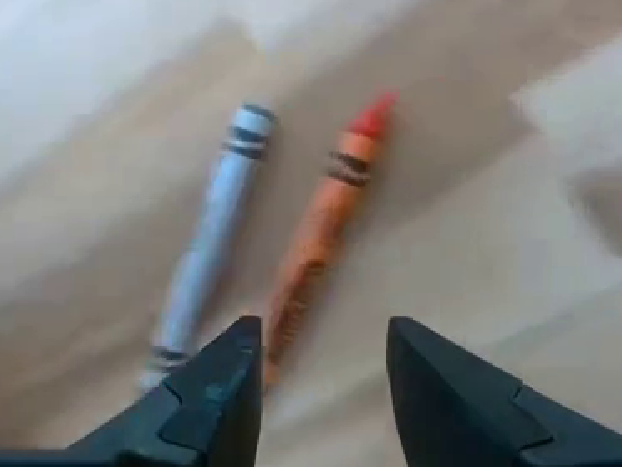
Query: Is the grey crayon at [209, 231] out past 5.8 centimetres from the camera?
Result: Yes
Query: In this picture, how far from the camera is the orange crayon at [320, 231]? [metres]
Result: 0.137 metres
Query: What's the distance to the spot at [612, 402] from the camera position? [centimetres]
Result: 12.3 centimetres
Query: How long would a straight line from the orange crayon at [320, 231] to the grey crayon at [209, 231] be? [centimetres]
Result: 2.9 centimetres
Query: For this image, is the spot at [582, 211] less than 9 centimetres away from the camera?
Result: No
